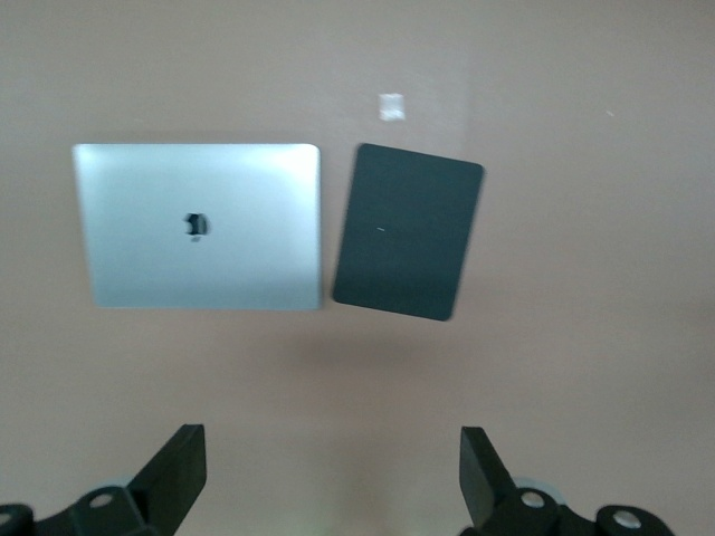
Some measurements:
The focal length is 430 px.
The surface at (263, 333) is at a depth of 58.2 cm.
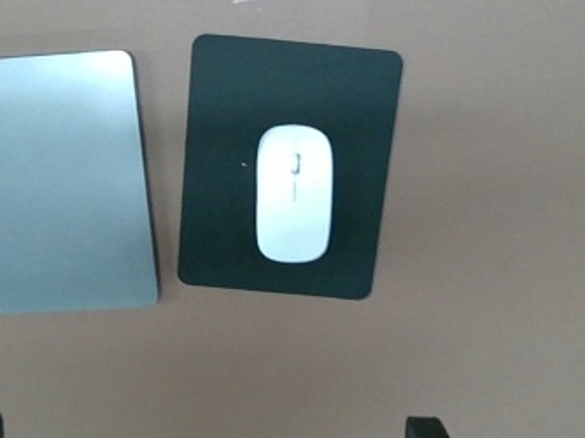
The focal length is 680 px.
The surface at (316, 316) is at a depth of 58.2 cm.
